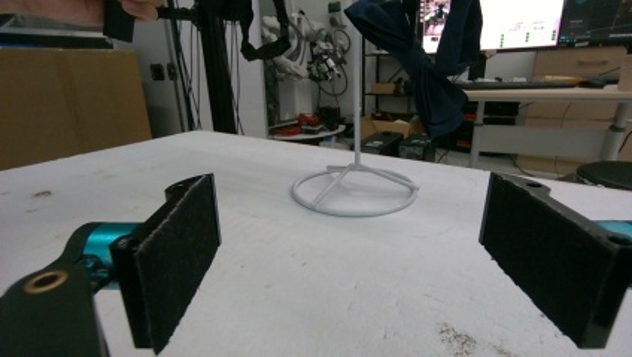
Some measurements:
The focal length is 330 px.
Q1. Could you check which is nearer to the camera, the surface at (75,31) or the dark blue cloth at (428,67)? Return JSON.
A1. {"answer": "dark blue cloth at (428,67)"}

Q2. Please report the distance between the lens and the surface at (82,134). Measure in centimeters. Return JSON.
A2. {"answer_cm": 172.5}

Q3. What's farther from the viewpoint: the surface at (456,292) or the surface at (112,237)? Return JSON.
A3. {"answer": "surface at (456,292)"}

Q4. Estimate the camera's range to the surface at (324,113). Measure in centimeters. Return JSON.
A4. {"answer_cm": 331.2}

